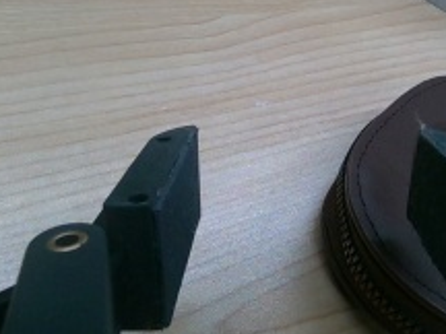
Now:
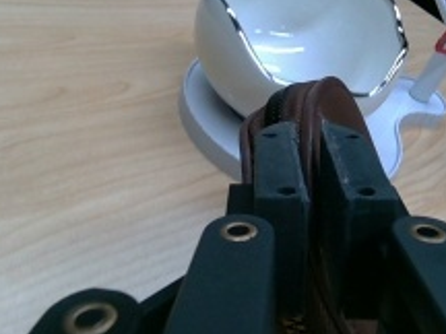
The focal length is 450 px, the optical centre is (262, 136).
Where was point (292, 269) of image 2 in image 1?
on the gripper
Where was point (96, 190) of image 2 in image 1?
[314, 2]
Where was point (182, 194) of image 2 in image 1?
[395, 15]
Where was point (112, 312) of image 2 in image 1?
on the gripper
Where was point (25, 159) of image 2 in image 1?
out of view
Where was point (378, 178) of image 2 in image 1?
on the gripper
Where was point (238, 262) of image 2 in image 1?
on the gripper
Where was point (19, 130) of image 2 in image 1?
out of view
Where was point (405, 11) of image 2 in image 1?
out of view
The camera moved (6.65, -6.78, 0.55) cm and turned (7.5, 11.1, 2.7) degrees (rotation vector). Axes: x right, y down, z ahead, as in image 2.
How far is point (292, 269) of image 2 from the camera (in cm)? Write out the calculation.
Same point in image 1: it moves with the camera, so can't triangulate
Depth by eye ~ 8.2 cm
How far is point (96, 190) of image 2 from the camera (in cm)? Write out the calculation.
Same point in image 1: (314, 2)
Lens distortion: small
Without the rotation = (314, 2) rotated by (-7.5, -11.1, -2.7) degrees = (221, 64)
Parallax in y = 64 - 190 = -126 px
Pixels from centre = 64 - 136 = -72 px
Depth = (focal length * move down - pixels from centre * move ahead) / parallax = (450 * (-6.78) - (-72) * 0.55) / (-126) = (-3051 - (-39.6)) / (-126) = -3011.4 / (-126) = 23.9 cm
